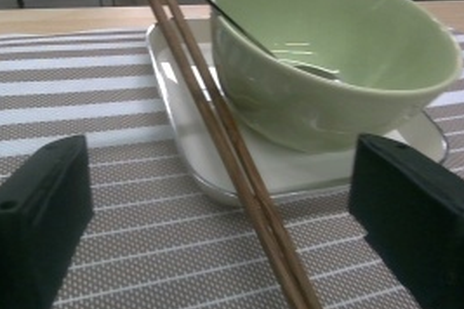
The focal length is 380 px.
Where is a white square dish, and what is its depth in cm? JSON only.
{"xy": [301, 174], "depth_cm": 19.3}
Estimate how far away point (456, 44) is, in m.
0.18
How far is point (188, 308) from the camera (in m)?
0.15
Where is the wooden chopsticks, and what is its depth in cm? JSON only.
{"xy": [233, 151], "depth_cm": 18.1}
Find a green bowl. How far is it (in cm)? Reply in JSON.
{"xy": [338, 47], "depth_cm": 23.8}
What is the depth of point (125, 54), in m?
0.26
